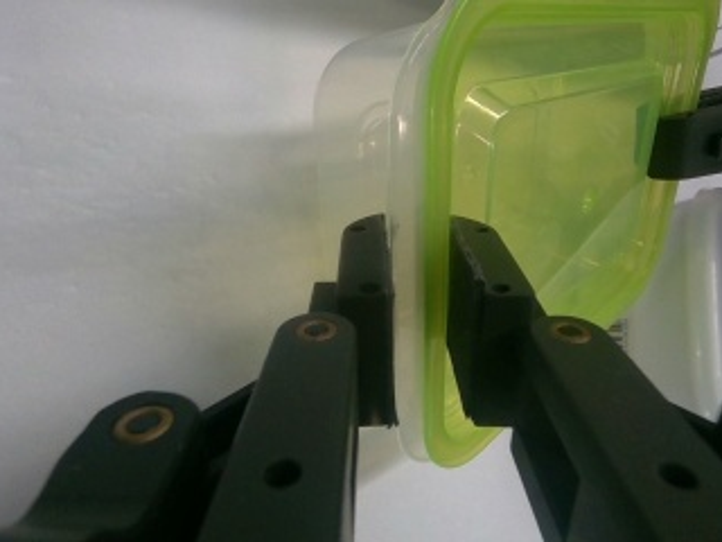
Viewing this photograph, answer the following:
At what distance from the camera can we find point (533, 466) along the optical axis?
76 mm

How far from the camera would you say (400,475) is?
0.515ft

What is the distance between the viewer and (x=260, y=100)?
14.6 cm

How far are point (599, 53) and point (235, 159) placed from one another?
126mm

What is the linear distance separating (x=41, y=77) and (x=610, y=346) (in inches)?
5.10

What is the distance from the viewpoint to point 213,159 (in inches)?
5.31

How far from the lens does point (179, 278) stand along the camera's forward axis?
0.410ft

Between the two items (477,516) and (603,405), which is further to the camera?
(477,516)

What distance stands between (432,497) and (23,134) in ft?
0.505

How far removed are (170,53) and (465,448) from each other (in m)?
0.125

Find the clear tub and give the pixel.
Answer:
[357,125]

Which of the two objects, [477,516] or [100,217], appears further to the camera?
[477,516]

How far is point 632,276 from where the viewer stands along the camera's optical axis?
192 millimetres

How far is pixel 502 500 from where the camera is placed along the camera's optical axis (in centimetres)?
18.5

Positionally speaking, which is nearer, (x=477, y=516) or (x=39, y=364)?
(x=39, y=364)

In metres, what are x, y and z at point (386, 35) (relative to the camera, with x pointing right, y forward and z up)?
(0.009, 0.171, 0.083)

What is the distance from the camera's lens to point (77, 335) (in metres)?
0.110

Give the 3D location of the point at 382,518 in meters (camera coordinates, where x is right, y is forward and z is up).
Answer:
(0.007, 0.150, -0.076)
